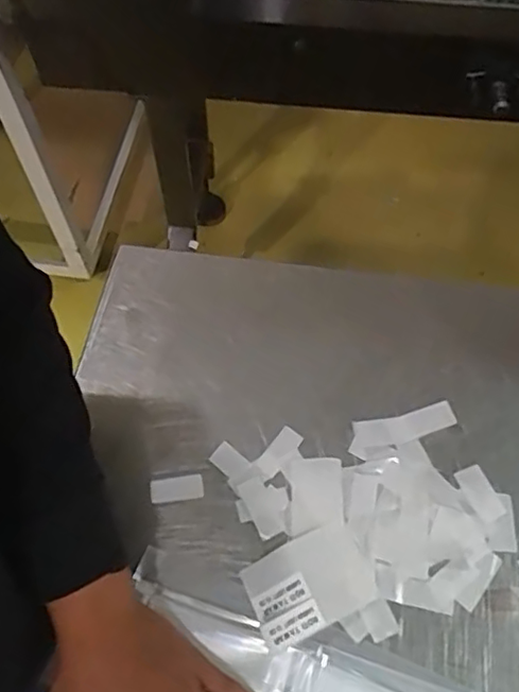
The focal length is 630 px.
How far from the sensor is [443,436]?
0.522 metres

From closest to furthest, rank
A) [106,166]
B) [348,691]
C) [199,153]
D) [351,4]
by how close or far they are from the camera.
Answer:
1. [348,691]
2. [351,4]
3. [199,153]
4. [106,166]

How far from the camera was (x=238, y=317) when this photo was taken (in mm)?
592

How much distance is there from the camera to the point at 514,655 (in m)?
0.456

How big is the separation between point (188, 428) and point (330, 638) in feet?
0.632

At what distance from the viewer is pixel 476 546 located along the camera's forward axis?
48.6 centimetres

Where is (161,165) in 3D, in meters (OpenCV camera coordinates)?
(-0.178, -0.333, 1.141)

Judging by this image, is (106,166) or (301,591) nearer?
(301,591)

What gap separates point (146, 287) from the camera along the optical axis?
607mm

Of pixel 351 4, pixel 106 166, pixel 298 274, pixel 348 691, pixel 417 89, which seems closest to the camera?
pixel 348 691

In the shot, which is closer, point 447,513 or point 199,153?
point 447,513

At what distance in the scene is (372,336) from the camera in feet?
1.900

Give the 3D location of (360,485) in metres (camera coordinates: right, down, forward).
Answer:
(0.081, 0.111, 0.509)

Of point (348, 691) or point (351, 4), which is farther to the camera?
point (351, 4)

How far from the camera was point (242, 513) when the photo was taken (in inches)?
19.90

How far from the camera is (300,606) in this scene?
0.460 m

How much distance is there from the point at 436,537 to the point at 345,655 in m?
0.108

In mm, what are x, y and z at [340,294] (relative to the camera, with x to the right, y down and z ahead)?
(78, -50, 599)

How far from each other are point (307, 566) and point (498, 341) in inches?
10.16

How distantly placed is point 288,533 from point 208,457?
8.8 centimetres

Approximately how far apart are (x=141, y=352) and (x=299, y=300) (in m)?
0.156

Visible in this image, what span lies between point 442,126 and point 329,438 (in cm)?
111.5

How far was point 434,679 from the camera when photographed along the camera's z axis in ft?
1.468
